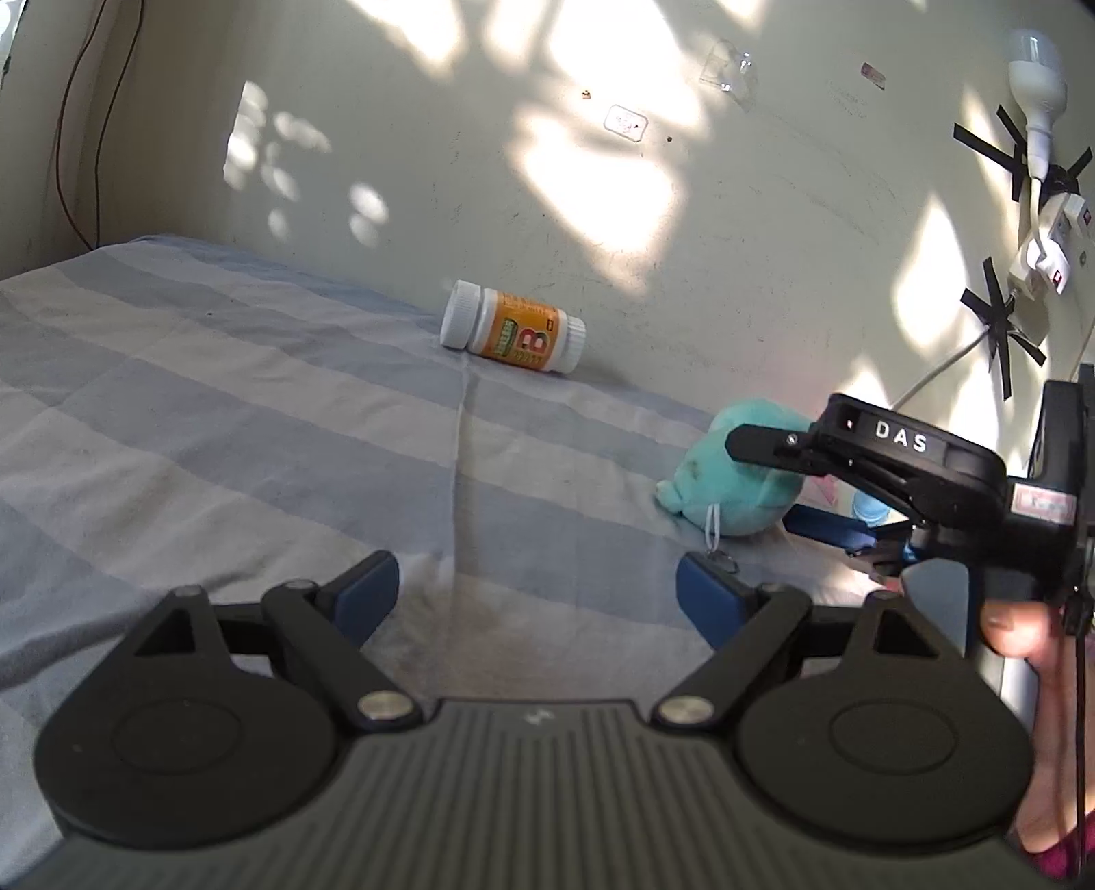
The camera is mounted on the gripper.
<question>If each object's y is its pixel distance from the top edge of the image, which is farther from zero, the bottle at [499, 326] or the teal plush bear?</question>
<answer>the teal plush bear</answer>
<question>A list sorted from nearest to farthest from the camera puts the bottle at [499, 326] before the teal plush bear. Is that order wrong or correct?</question>
<answer>wrong</answer>
<question>Would cropping away the right half of the photo leave the teal plush bear in it?</question>
<answer>no</answer>
<question>Zoomed in at the bottom of this image and scrolling up, which of the teal plush bear or the bottle at [499, 326] comes into view first?</question>
<answer>the teal plush bear</answer>
<question>If the hand sits mid-frame, which side of it, right or left, has less room to spare because of the teal plush bear?</question>
<answer>right</answer>
